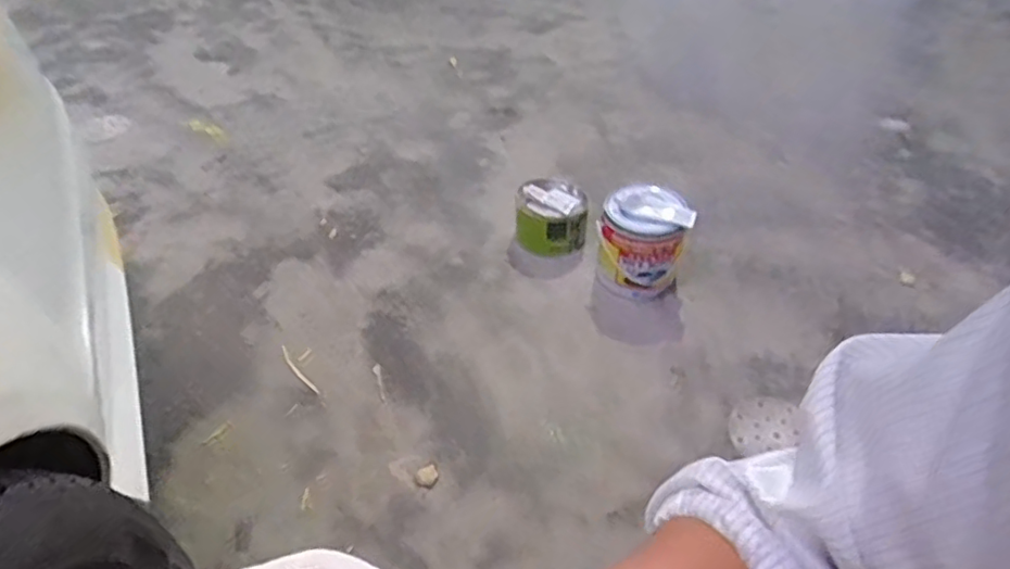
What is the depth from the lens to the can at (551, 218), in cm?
138.9
